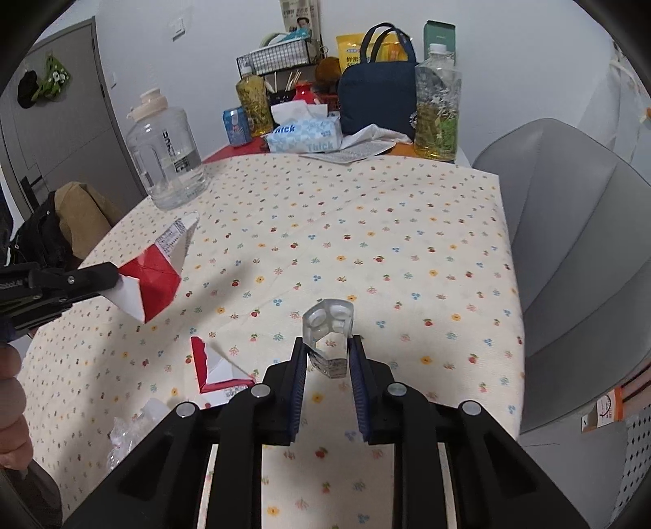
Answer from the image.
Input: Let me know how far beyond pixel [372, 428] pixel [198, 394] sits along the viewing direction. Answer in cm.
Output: Approximately 9.5 centimeters.
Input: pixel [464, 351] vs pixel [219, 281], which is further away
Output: Pixel [219, 281].
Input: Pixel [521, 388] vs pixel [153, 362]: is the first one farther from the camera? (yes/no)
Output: No.
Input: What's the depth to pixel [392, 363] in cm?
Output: Approximately 16.7 centimeters.
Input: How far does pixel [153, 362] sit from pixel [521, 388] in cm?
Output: Approximately 31.4 centimeters.
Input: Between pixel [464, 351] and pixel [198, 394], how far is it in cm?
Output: Approximately 20.6 centimeters.
